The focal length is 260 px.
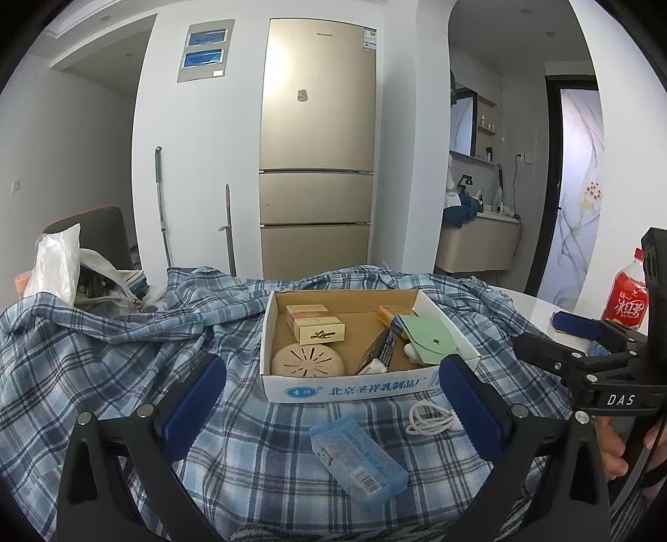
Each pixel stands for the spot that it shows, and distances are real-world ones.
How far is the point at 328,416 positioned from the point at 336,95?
47.55 inches

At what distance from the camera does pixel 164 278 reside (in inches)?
61.02

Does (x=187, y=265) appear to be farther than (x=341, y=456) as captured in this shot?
Yes

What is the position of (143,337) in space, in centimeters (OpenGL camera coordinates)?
(-23.9, -7.0, -25.1)

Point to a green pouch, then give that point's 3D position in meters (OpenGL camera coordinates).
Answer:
(430,342), at (0.116, -0.074, -0.288)

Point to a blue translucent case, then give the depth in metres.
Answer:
(359,457), 0.161 metres

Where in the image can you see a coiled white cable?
[430, 419]

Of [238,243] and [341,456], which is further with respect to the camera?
[238,243]

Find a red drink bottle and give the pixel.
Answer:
[628,300]

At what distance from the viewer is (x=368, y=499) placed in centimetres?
13.0

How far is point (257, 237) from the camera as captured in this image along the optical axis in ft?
5.321

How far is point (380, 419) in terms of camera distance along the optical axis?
222mm

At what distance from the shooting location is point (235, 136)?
1.327 metres

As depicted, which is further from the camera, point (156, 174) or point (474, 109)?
point (474, 109)

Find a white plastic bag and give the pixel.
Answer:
(54, 259)

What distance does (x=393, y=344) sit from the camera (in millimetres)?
268

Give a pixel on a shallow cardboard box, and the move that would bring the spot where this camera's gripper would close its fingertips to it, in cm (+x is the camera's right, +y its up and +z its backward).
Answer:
[354, 386], offset (2.1, -6.6, -10.2)

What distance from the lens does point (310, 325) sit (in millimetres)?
302

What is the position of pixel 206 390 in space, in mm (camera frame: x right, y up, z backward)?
(-48, -41, -82)

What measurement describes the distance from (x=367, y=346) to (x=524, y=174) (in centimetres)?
222.3

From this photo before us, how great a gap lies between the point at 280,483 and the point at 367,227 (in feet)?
3.874

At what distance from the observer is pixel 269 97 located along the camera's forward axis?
88.1cm

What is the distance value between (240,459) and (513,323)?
41.7 cm
